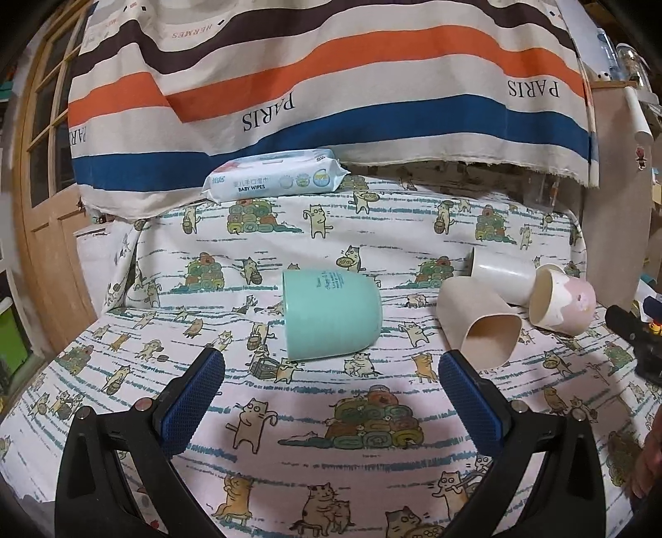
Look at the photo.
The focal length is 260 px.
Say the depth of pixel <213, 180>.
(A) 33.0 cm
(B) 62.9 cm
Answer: (A)
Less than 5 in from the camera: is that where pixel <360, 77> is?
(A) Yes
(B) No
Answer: (B)
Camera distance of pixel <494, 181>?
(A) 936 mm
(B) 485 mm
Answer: (B)
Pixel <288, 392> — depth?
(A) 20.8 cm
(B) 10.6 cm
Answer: (A)
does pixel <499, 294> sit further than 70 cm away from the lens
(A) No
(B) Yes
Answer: (A)
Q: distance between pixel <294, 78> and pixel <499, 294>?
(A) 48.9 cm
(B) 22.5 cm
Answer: (A)
